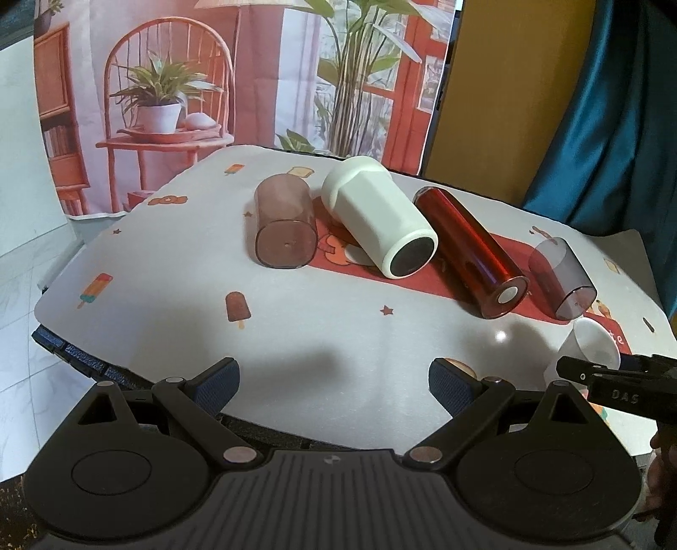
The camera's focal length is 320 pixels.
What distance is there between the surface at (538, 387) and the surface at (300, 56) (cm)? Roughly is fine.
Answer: 78 cm
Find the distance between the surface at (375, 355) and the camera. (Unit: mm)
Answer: 267 mm
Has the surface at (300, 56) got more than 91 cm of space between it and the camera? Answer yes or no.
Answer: no
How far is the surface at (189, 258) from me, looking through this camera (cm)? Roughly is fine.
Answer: 32 cm
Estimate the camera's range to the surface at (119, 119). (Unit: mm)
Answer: 661 mm
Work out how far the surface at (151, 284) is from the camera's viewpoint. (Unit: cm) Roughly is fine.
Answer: 29 cm
